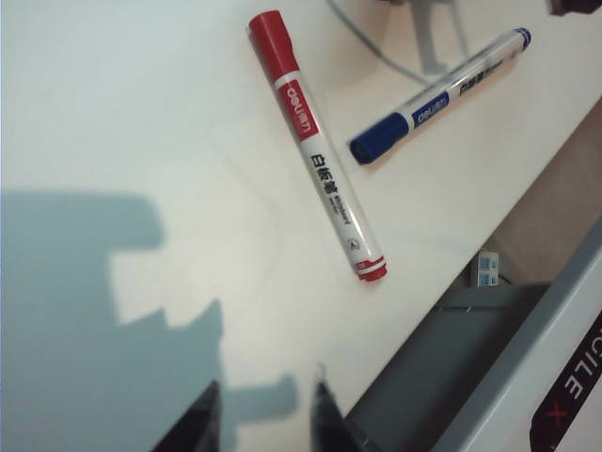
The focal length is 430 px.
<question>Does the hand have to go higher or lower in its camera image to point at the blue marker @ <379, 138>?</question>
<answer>up</answer>
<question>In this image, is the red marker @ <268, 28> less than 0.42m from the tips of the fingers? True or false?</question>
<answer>true</answer>
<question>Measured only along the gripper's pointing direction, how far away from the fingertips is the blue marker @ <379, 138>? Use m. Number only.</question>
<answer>0.155</answer>
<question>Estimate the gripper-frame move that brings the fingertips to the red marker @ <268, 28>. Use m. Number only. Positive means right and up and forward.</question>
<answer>[-0.012, 0.063, 0.164]</answer>
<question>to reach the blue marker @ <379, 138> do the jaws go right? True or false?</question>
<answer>true</answer>
